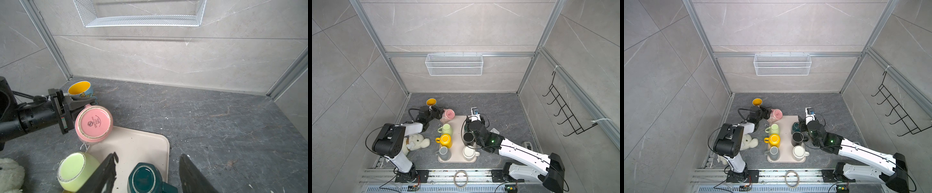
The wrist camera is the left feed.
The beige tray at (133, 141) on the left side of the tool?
yes
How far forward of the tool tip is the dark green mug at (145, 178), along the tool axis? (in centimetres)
6.3 centimetres ahead.
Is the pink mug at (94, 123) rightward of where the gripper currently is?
no
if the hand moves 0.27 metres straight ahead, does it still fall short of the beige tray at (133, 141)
no
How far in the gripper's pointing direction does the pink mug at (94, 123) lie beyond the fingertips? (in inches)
Roughly 6.1 inches.
